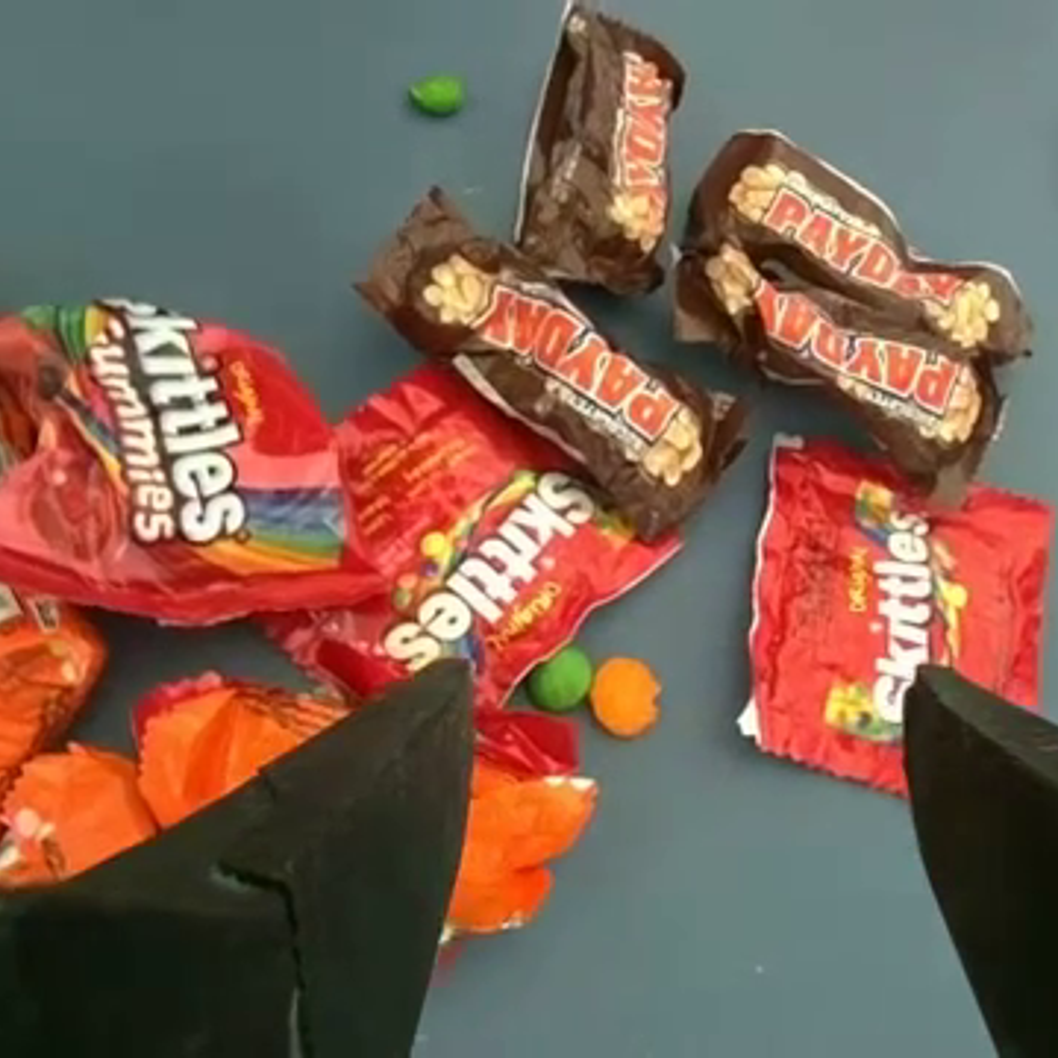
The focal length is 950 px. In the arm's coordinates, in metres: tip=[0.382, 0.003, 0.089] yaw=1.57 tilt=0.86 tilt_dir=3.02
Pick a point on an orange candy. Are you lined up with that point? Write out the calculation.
Orange candy: pixel (624, 692)
Where the gripper would land, going straight down: (596, 845)
Gap right in the image ≈ 0.005 m
Gap up in the image ≈ 0.031 m
Image right, in the arm's axes = (cos(yaw), sin(yaw)) = (cos(1.57), sin(1.57)) = (0.001, 1.000)
Image up, in the arm's axes = (-sin(yaw), cos(yaw)) = (-1.000, 0.001)
Move = gap right × image right + gap up × image up = 0.005 × (0.001, 1.000) + 0.031 × (-1.000, 0.001) = (-0.031, 0.005) m
Goal = tip + move = (0.382, 0.003) + (-0.031, 0.005) = (0.351, 0.008) m
Distance to move = √((-0.031)² + 0.005²) = 0.031 m
Lined up (within 0.02 m)? 0.031 ≥ 0.02, so no
